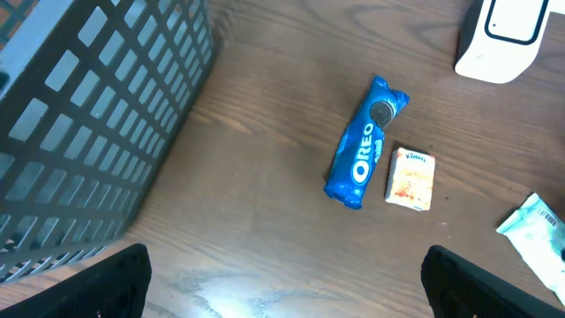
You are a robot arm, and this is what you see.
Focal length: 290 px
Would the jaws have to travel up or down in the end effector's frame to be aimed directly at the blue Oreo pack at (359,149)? down
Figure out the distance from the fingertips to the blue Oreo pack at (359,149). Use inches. 12.3
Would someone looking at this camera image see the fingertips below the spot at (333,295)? no
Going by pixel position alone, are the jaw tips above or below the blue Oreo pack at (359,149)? below
